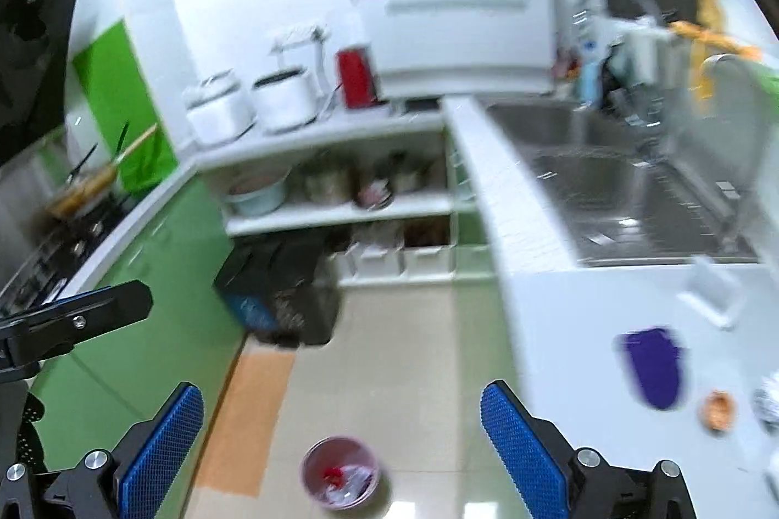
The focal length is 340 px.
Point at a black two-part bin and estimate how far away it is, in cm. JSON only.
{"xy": [278, 295], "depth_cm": 118.2}
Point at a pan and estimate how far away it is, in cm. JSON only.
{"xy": [82, 195], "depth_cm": 85.5}
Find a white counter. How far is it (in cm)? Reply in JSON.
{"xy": [581, 339], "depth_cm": 23.9}
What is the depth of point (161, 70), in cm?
95.3
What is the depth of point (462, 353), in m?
1.193
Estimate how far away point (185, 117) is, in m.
1.141
